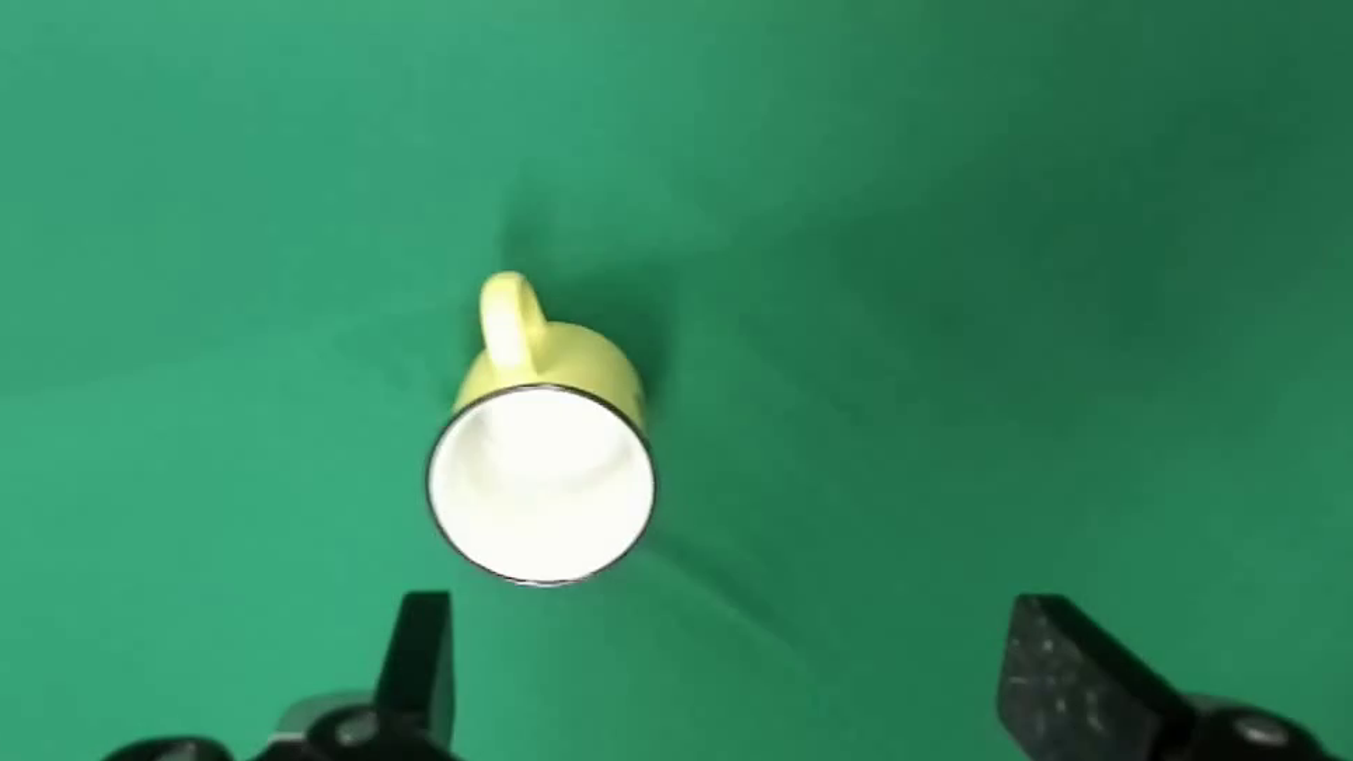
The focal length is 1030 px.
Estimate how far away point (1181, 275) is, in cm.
44.3
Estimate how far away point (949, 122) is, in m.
0.417
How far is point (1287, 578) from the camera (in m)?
0.522
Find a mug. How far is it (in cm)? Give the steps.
Pixel: (543, 477)
Edge pixels: (511, 582), (588, 328)
Apparent span = sqrt((588 - 511)^2 + (582 - 328)^2) = 265 px
Real span ≈ 11.8 cm
Depth = focal length * real span / apparent span = 1030 * 11.8 / 265 = 45.9 cm
